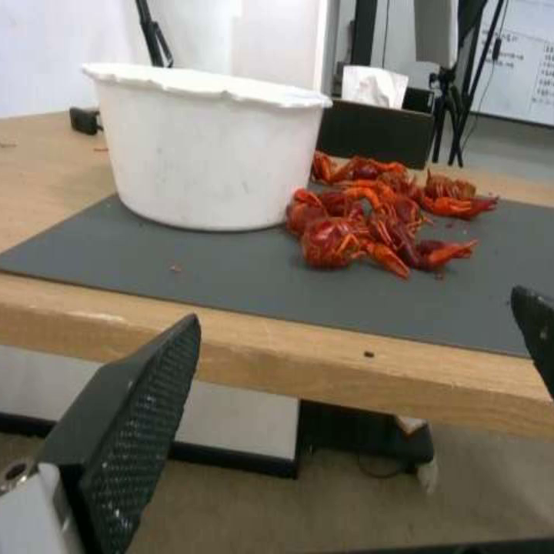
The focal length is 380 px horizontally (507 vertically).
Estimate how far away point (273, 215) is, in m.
0.341
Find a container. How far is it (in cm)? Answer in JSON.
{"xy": [211, 151], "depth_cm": 28.9}
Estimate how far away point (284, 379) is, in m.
0.208
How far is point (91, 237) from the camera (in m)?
0.286
